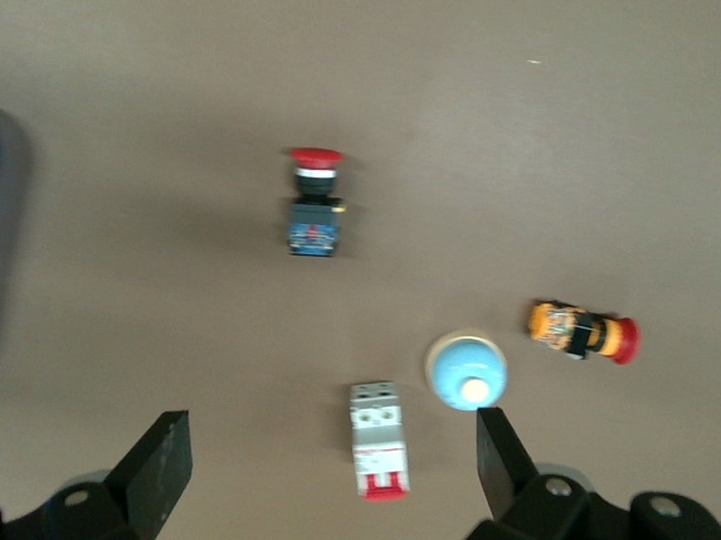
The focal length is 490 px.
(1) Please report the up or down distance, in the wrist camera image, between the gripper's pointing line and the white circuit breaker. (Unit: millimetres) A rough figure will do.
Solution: down by 120 mm
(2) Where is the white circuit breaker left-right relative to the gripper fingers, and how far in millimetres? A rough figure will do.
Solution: right by 24 mm
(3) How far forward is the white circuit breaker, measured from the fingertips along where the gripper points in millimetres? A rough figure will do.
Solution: 185 mm
